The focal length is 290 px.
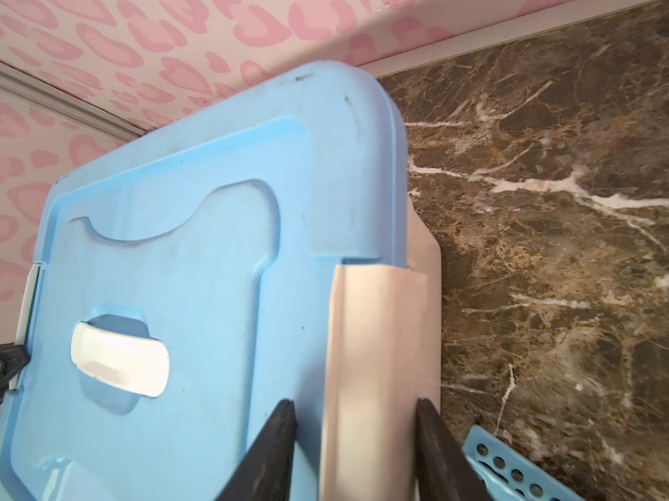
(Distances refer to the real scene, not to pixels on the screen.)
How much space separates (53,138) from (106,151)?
0.079 metres

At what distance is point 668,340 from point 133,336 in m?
0.309

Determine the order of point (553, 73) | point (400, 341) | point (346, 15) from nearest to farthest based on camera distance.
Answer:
1. point (400, 341)
2. point (553, 73)
3. point (346, 15)

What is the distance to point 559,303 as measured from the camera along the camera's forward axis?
19.8cm

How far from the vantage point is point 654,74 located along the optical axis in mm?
186

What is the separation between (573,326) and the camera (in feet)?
0.629

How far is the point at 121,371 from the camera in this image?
16.1 cm

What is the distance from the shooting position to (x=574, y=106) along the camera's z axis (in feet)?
0.688

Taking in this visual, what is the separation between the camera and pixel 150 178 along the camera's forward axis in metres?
0.174

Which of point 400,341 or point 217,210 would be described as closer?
point 400,341

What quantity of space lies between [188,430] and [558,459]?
228 mm

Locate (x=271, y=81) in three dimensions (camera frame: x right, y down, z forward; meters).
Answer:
(-0.026, -0.065, 0.122)

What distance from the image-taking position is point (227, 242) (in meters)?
0.127

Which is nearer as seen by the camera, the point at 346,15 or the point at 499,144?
the point at 499,144

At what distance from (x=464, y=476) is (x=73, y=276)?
265 millimetres

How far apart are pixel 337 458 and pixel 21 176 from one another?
0.740m

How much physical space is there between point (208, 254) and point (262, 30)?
1.016 feet

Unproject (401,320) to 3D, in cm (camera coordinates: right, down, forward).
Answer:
(1.9, 1.9, 8.1)

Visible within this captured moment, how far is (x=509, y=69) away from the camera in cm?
24.0

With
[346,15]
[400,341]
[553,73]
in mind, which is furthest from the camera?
[346,15]

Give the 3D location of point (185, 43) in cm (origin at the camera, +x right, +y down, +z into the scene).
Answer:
(-18.6, -24.4, 37.8)

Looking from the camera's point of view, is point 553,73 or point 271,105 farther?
point 553,73

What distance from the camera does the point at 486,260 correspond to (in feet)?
0.751
